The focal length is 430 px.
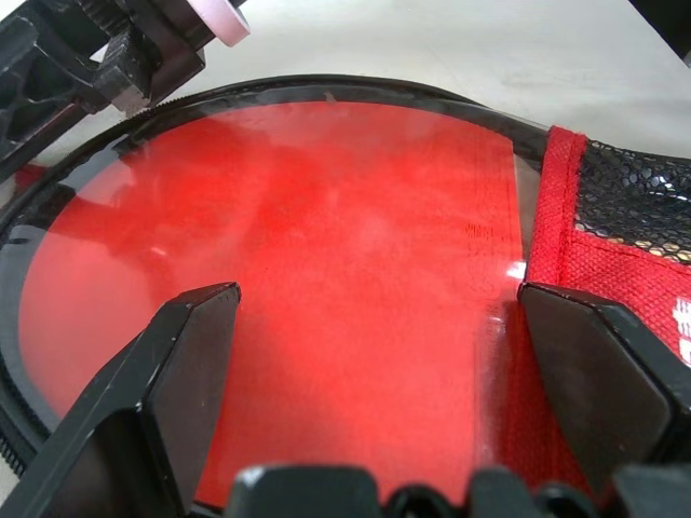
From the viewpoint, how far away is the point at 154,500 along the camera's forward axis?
0.06 meters

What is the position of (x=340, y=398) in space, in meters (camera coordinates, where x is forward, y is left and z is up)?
(0.096, 0.002, -0.031)

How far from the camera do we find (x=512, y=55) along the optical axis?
24.7 cm

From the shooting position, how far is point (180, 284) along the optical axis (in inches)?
4.71

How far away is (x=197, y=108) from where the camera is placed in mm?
180

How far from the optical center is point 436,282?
115mm

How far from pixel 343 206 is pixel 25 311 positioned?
9.4 centimetres

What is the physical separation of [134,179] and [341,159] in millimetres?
75

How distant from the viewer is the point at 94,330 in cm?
10.8

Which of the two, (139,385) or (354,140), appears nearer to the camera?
(139,385)

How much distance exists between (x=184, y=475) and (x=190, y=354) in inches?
0.73

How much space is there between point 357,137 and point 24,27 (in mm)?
107

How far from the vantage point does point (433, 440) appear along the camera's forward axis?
8.8 cm

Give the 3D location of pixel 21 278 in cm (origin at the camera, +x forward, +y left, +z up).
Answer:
(12.1, 9.4, -0.6)

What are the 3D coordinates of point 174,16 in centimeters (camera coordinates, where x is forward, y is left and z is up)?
(13.1, 5.4, 7.6)

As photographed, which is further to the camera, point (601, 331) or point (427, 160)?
point (427, 160)

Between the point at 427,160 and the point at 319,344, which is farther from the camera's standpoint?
the point at 427,160

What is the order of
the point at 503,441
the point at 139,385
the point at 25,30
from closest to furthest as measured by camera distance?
the point at 139,385, the point at 503,441, the point at 25,30

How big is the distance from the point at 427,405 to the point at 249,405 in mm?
39

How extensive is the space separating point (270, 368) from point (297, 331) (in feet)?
0.04

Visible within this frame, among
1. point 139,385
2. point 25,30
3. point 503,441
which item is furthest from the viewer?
point 25,30

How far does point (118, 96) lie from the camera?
0.12 m

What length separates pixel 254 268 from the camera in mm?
122
